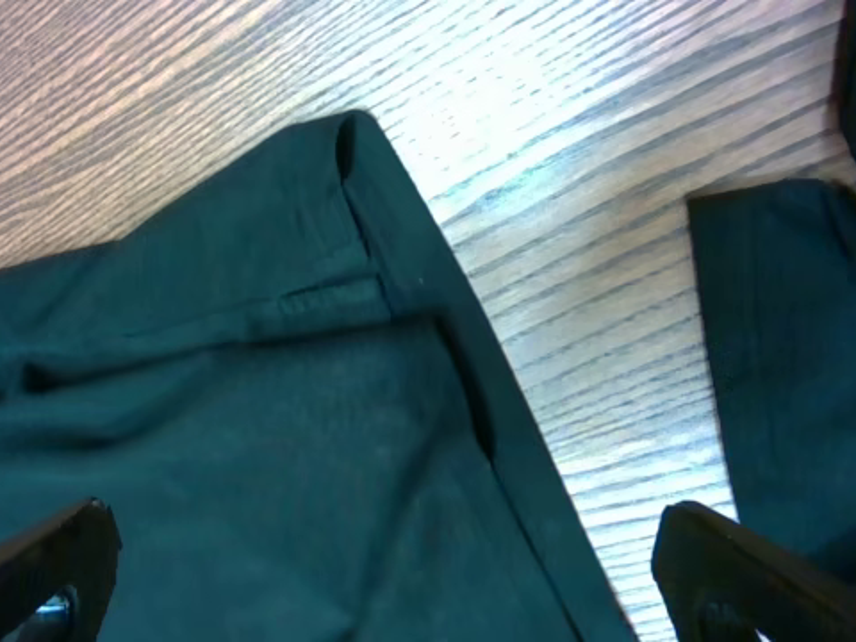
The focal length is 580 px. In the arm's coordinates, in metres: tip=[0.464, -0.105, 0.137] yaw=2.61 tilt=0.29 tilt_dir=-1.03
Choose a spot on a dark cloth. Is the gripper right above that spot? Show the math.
Dark cloth: at (828, 268)
Spot straight below the gripper: (480, 309)
Offset right in the image ~ 0.112 m
Offset up in the image ~ 0.023 m
Image right, in the arm's axes = (cos(yaw), sin(yaw)) = (cos(2.61), sin(2.61)) = (-0.862, 0.507)
Image up, in the arm's axes = (-sin(yaw), cos(yaw)) = (-0.507, -0.862)
Move = offset right * image right + offset up * image up = 0.112 * (-0.862, 0.507) + 0.023 * (-0.507, -0.862) = (-0.108, 0.037) m
New position = tip + move = (0.464, -0.105) + (-0.108, 0.037) = (0.356, -0.068) m
Length of the move = sqrt((-0.108)**2 + 0.037**2) = 0.114 m
Lined up (within 0.02 m)? 0.114 >= 0.02, so no
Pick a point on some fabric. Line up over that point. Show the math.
Fabric: at (234, 373)
Spot straight below the gripper: (480, 309)
Offset right in the image ~ -0.109 m
Offset up in the image ~ -0.037 m
Image right, in the arm's axes = (cos(yaw), sin(yaw)) = (cos(2.61), sin(2.61)) = (-0.862, 0.507)
Image up, in the arm's axes = (-sin(yaw), cos(yaw)) = (-0.507, -0.862)
Move = offset right * image right + offset up * image up = -0.109 * (-0.862, 0.507) + (-0.037) * (-0.507, -0.862) = (0.113, -0.023) m
New position = tip + move = (0.464, -0.105) + (0.113, -0.023) = (0.577, -0.128) m
Length of the move = sqrt(0.113**2 + (-0.023)**2) = 0.115 m
Lined up to begin with (within 0.02 m)? 0.115 >= 0.02, so no
